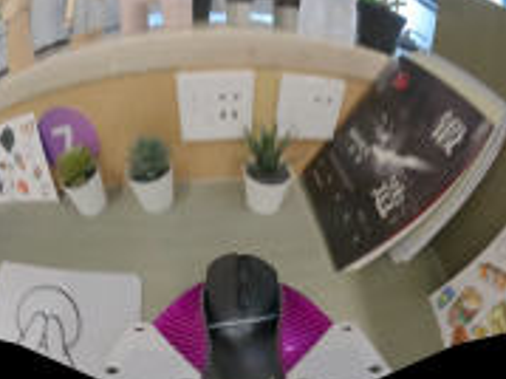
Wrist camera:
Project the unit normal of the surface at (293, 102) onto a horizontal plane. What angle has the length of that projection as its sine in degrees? 88°
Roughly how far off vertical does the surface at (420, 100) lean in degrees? 26°
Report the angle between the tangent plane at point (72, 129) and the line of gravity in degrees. 2°
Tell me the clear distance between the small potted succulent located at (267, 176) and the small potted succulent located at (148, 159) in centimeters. 8.8 centimetres
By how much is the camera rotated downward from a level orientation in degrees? 43°
